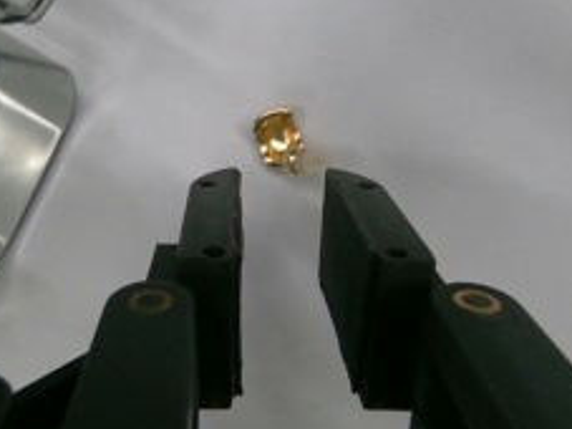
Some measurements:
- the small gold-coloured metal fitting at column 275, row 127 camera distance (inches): 4.8
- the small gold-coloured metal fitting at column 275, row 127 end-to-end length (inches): 0.5
